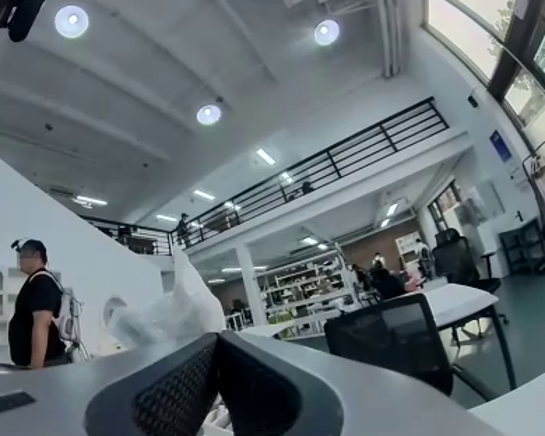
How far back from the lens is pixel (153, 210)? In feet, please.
19.5
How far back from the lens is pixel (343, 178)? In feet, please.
13.3
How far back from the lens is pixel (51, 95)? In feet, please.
8.6
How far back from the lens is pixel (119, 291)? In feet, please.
8.3
